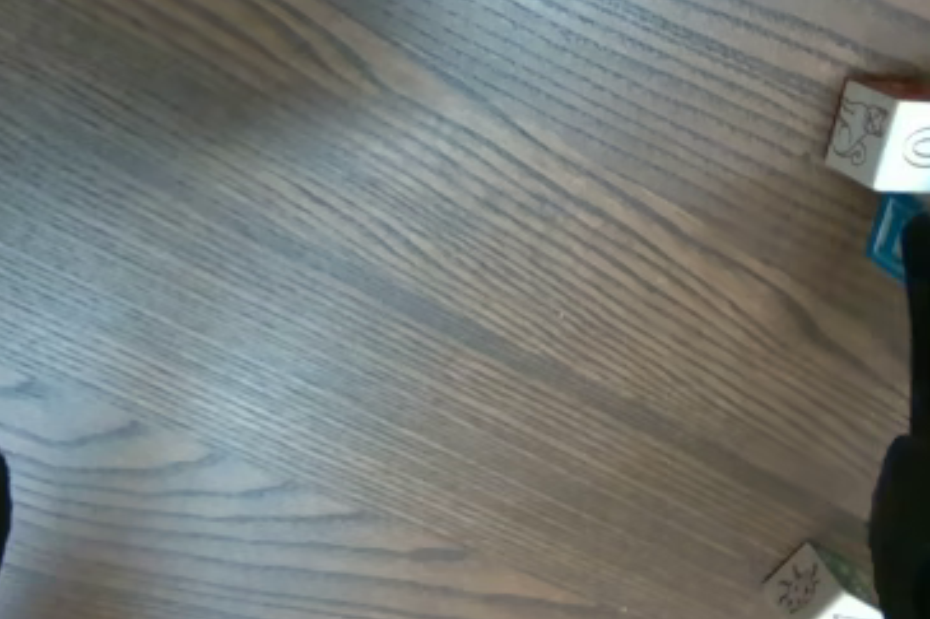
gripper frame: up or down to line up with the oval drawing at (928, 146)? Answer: down
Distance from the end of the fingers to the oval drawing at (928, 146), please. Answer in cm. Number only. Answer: 23.8
